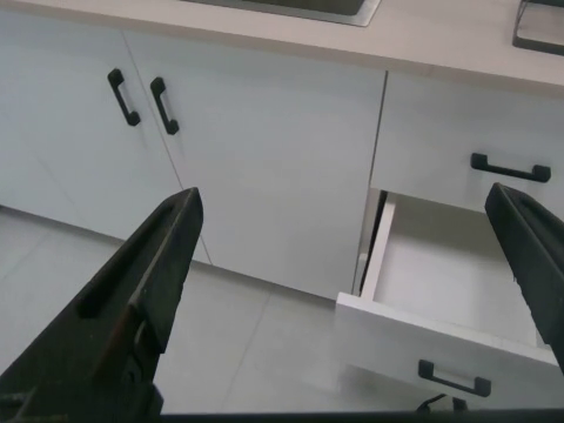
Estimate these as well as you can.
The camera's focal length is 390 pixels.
In this image, the depth of the spot at (550, 283) is roughly 8.8 centimeters.
In this image, the depth of the spot at (212, 279) is roughly 117.4 centimeters.
In this image, the depth of the spot at (320, 254) is roughly 85.6 centimeters.
In this image, the depth of the spot at (9, 128) is roughly 90.5 centimeters.
